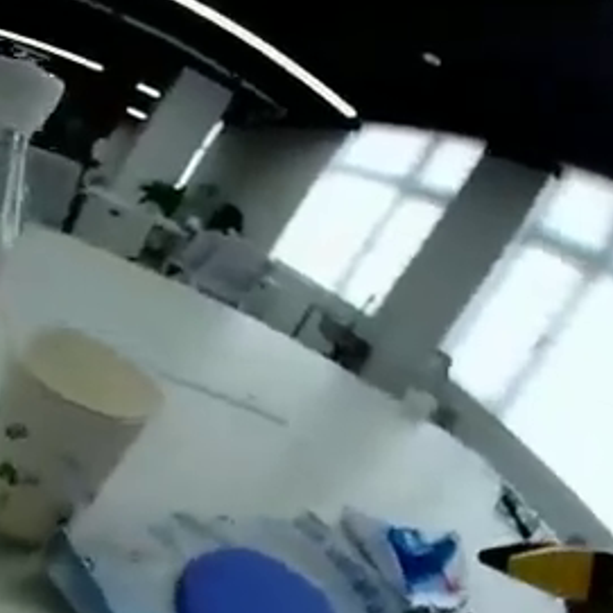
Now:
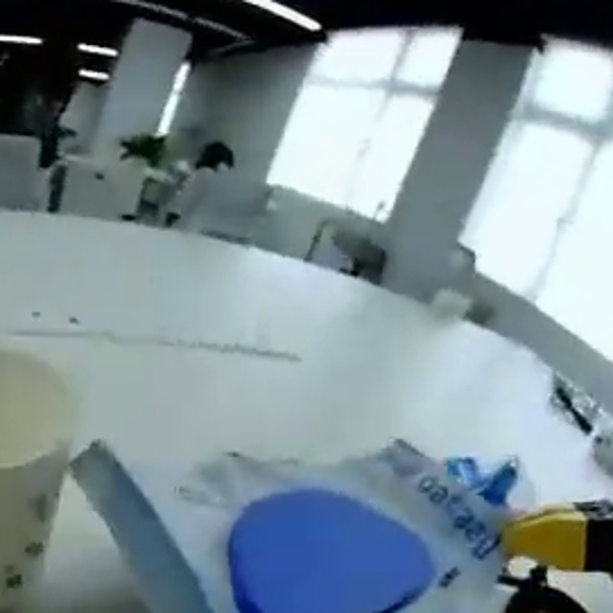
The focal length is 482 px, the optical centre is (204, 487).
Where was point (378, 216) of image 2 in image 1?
[367, 308]
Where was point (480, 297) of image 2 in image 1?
[448, 402]
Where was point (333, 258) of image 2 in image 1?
[316, 341]
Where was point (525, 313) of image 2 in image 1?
[488, 424]
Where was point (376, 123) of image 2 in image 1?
[385, 219]
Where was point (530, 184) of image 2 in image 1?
[518, 303]
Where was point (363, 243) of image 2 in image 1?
[345, 331]
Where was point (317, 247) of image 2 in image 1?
[303, 328]
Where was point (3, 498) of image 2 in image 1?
[99, 442]
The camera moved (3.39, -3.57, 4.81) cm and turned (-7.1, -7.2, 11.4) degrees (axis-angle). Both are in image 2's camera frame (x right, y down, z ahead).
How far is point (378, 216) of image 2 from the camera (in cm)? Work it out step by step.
Match in image 1: (367, 308)
Lens distortion: too large to triangulate
Estimated depth ≈ 280.0 cm
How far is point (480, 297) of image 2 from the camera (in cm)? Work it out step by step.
Match in image 1: (448, 402)
Lens distortion: too large to triangulate
Estimated depth ≈ 222.1 cm
